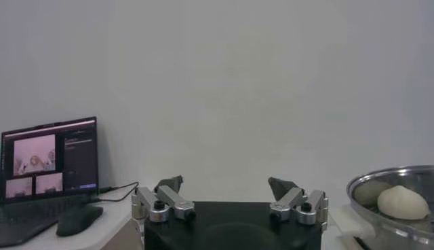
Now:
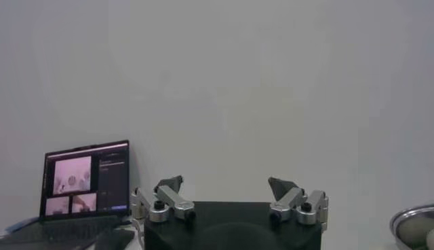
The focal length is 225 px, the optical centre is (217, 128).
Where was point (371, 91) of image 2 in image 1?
[338, 67]
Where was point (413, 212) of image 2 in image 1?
[368, 177]
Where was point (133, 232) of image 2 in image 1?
[101, 208]
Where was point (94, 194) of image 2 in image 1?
[60, 174]
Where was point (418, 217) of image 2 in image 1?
[371, 181]
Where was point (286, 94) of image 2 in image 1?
[258, 69]
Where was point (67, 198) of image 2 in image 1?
[30, 178]
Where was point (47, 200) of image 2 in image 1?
[7, 181]
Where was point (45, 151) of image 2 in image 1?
[3, 130]
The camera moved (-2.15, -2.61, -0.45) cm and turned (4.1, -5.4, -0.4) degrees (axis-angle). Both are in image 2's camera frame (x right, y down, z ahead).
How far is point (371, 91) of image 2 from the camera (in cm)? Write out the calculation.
In image 1: (338, 67)
Lens distortion: small
Corrected for the turn = (338, 67) rotated by (-4.1, 5.4, 0.4) degrees = (365, 82)
Disparity in y = 82 - 91 = -9 px, too small to triangulate
Depth ≈ 65.0 cm
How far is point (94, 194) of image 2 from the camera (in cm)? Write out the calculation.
In image 1: (60, 174)
Lens distortion: small
Corrected for the turn = (60, 174) rotated by (-4.1, 5.4, 0.4) degrees = (87, 187)
Disparity in x = 87 - 94 = -7 px, too small to triangulate
Depth ≈ 74.6 cm
